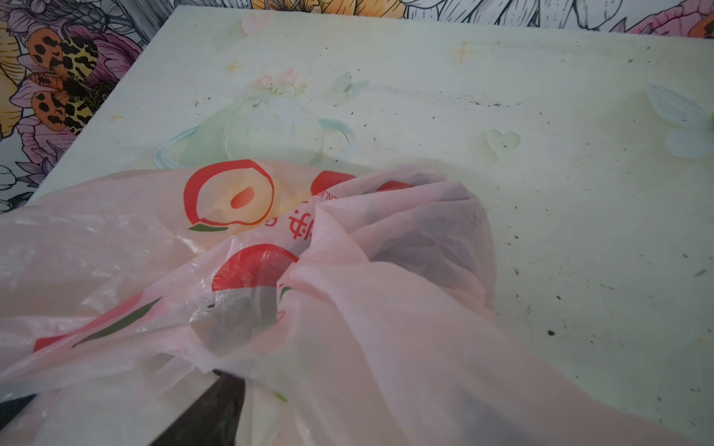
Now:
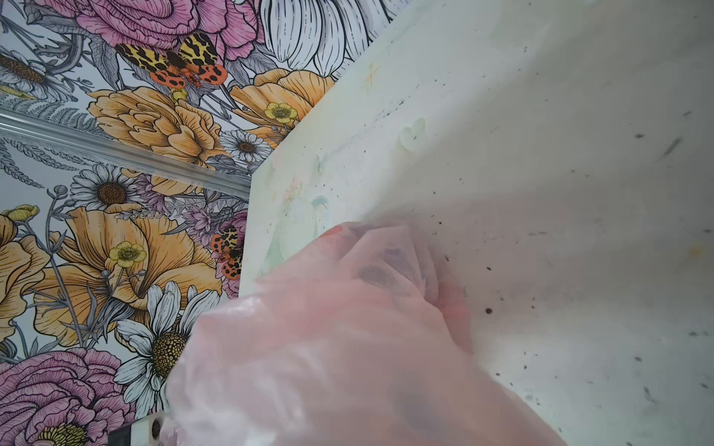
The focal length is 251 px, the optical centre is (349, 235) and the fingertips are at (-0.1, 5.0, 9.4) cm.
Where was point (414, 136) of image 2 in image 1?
[504, 144]
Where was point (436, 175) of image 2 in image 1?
[521, 194]
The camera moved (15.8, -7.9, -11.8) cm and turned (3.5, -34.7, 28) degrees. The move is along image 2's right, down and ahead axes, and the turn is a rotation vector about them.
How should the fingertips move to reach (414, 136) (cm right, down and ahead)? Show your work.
In image 1: (504, 144)
Lens distortion: small
Corrected for the turn = (504, 144) rotated by (-3.5, 34.7, -28) degrees = (724, -70)
Disparity in x = 724 - 414 = 310 px
Pixels from centre = 724 - 349 = 375 px
Depth = (focal length × move right - pixels from centre × move ahead) / disparity = (251 × 15.8 - 375 × (-11.8)) / 310 = (3965.8 - (-4425)) / 310 = 8390.8 / 310 = 27.1 cm
Right of the camera ≈ 7.0 cm
Down from the camera ≈ -10.1 cm
Offset = (right, down, depth) - fingertips = (7.0, -10.1, 27.1) - (-0.1, 5.0, 9.4) = (7.1, -15.1, 17.7) cm
Between the fingers? no
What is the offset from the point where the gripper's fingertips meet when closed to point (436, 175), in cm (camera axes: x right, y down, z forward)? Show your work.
In image 1: (521, 194)
Lens distortion: small
Corrected for the turn = (521, 194) rotated by (-3.5, 34.7, -28) degrees = (849, -43)
Disparity in x = 849 - 436 = 413 px
Pixels from centre = 849 - 349 = 500 px
Depth = (focal length × move right - pixels from centre × move ahead) / disparity = (251 × 15.8 - 500 × (-11.8)) / 413 = (3965.8 - (-5900)) / 413 = 9865.8 / 413 = 23.9 cm
Right of the camera ≈ 8.2 cm
Down from the camera ≈ -5.4 cm
Offset = (right, down, depth) - fingertips = (8.2, -5.4, 23.9) - (-0.1, 5.0, 9.4) = (8.3, -10.4, 14.5) cm
Between the fingers? no
